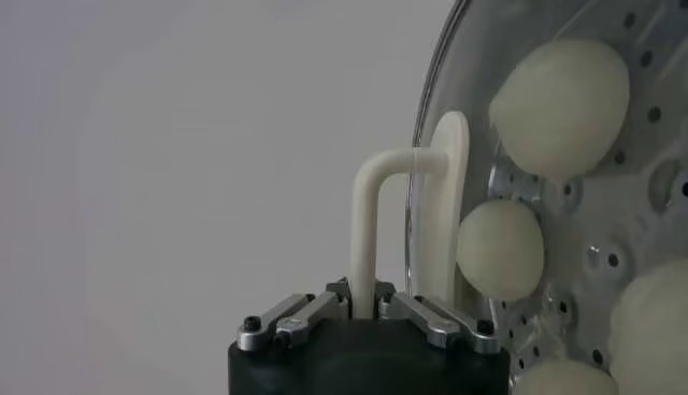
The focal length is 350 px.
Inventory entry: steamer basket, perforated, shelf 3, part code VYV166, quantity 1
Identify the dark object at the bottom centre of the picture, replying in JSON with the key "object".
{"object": "robot gripper"}
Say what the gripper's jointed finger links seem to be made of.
They seem to be made of silvery metal.
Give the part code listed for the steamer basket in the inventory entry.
VYV166
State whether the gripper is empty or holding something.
The gripper is holding a white, bent handle.
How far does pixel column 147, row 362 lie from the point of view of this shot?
52.2 cm.
